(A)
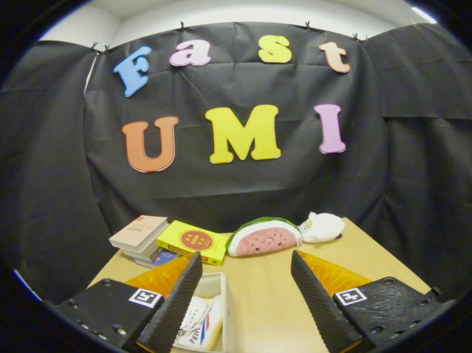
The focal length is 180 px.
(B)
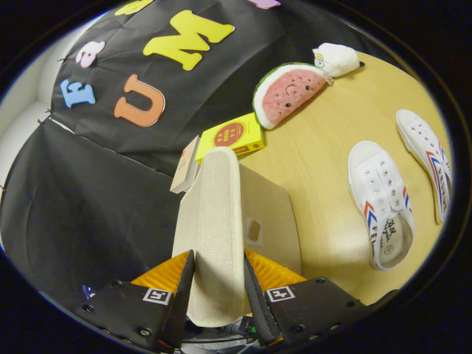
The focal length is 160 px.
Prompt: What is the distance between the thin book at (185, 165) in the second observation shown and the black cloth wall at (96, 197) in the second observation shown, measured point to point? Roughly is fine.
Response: around 66cm

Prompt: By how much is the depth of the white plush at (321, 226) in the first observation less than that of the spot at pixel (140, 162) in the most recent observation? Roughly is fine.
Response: 34cm

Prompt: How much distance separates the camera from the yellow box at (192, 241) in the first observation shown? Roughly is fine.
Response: around 63cm

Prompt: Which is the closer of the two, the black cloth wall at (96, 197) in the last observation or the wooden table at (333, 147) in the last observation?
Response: the wooden table

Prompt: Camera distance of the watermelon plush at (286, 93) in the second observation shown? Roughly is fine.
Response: around 38cm

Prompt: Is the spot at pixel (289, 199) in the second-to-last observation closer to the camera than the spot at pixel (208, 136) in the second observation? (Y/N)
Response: N

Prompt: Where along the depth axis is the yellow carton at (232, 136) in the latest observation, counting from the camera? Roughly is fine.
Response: around 53cm

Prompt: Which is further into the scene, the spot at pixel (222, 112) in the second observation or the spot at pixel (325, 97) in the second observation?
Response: the spot at pixel (222, 112) in the second observation

